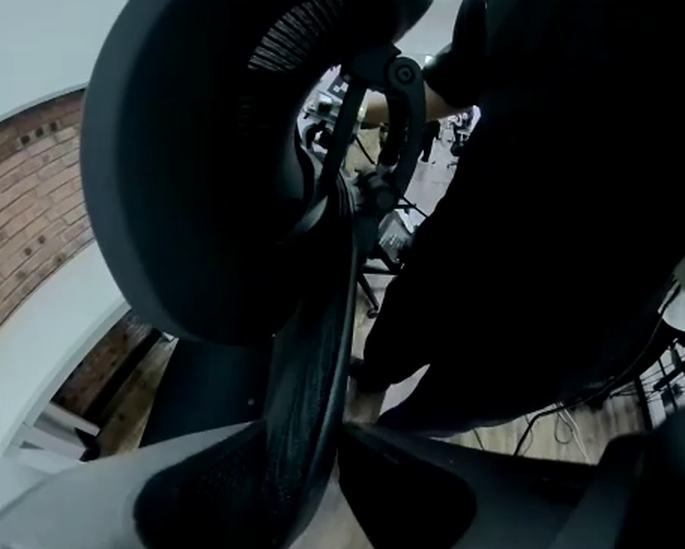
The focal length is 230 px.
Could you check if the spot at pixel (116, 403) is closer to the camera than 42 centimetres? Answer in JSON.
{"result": false}

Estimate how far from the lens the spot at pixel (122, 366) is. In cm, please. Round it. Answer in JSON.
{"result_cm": 86}

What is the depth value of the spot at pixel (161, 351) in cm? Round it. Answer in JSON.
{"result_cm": 105}

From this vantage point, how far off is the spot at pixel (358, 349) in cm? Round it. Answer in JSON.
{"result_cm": 117}

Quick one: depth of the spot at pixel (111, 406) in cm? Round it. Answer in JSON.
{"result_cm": 72}

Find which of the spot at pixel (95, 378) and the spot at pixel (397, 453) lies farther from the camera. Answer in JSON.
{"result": "spot at pixel (95, 378)"}

